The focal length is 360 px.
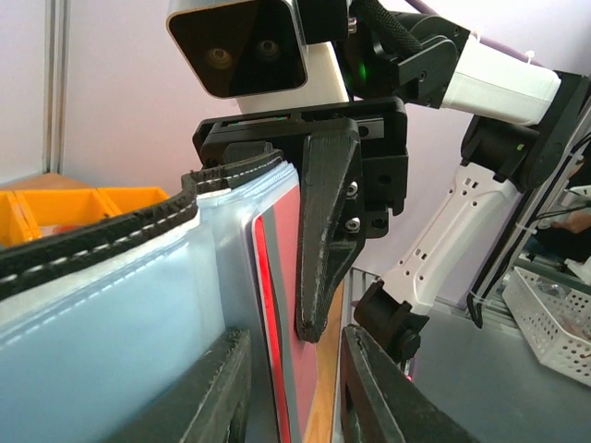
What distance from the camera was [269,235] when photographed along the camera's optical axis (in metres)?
0.093

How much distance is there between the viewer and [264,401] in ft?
0.309

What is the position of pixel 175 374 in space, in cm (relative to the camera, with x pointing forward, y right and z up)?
(6.8, -2.2, -2.9)

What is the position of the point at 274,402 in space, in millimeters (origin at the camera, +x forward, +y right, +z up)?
(96, -5, -49)

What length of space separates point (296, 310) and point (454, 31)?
0.233 metres

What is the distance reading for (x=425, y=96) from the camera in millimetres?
251

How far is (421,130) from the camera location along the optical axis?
2.282ft

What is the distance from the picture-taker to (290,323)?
0.108 meters

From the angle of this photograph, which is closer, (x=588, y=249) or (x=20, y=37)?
(x=20, y=37)

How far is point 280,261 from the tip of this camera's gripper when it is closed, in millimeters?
23

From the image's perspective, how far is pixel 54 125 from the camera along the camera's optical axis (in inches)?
31.37

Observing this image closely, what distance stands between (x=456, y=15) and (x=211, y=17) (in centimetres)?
64.2

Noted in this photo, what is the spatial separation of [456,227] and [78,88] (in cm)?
79.8

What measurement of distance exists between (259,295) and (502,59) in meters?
0.323

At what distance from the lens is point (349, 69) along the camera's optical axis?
0.812ft

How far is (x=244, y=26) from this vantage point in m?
0.115

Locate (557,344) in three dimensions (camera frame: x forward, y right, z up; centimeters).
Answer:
(65.9, 48.7, -23.2)

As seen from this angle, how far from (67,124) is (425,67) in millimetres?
834

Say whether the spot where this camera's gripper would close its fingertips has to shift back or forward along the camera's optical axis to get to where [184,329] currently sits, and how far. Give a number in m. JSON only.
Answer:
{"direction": "back", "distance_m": 0.026}

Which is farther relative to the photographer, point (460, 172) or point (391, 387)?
point (460, 172)

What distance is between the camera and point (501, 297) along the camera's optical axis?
0.893 m

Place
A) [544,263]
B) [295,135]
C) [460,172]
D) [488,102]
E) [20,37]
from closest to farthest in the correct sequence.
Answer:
1. [295,135]
2. [488,102]
3. [460,172]
4. [20,37]
5. [544,263]

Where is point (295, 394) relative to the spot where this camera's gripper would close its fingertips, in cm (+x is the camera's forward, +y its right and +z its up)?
(1.3, 0.0, -1.9)

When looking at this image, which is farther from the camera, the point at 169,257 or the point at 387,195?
the point at 387,195

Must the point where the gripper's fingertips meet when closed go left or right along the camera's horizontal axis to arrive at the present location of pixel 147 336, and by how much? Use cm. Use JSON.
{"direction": "left", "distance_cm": 2.5}

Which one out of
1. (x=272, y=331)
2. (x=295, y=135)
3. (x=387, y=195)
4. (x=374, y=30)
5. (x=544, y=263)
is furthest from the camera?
(x=544, y=263)

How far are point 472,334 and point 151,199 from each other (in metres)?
0.692
